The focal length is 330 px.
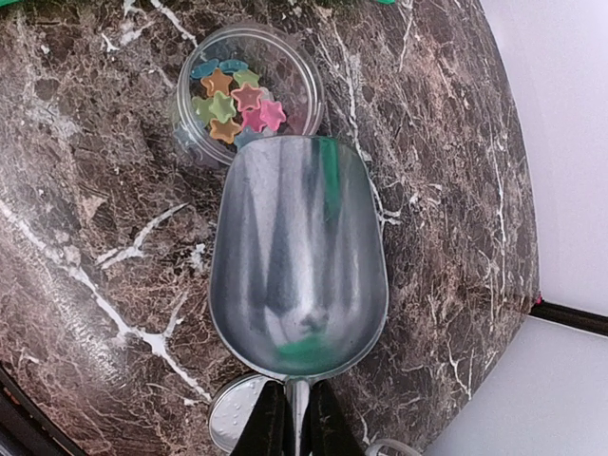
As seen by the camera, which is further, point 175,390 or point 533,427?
point 533,427

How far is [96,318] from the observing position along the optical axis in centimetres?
18.4

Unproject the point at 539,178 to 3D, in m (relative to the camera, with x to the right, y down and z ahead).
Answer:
(0.450, -0.093, 0.480)

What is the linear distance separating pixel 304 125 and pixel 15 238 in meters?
0.222

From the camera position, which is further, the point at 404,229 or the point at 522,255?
the point at 522,255

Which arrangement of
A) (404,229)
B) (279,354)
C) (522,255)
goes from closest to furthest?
(279,354)
(404,229)
(522,255)

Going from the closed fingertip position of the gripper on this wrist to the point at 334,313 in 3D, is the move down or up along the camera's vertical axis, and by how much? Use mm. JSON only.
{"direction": "up", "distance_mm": 25}

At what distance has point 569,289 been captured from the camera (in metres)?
0.520

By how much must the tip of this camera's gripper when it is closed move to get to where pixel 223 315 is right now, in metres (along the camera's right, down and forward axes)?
(-0.023, -0.025, 0.005)

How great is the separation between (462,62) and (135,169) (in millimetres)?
397

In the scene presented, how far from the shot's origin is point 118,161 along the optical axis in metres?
0.184

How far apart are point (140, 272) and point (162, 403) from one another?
10.5cm

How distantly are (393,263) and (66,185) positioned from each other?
28.4 centimetres

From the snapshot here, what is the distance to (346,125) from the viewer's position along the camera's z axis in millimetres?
266

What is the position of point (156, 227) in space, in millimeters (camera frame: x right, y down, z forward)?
(-91, -1, 201)

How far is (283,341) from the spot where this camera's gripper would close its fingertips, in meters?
0.018

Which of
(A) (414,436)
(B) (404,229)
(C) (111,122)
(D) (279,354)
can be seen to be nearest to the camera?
(D) (279,354)

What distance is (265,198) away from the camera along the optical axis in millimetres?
111

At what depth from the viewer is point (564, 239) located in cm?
48.9

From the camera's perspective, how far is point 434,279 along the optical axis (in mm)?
346

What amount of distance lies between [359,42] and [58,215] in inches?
11.14

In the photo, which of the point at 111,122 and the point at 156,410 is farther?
the point at 156,410

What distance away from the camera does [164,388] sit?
0.210 m

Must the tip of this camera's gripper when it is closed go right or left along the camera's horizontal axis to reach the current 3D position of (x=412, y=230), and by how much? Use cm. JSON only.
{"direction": "right", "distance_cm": 11.9}

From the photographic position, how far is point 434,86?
0.321 meters

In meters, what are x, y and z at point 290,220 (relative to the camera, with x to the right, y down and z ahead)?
(-0.002, -0.003, 0.109)

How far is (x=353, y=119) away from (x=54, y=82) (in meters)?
0.235
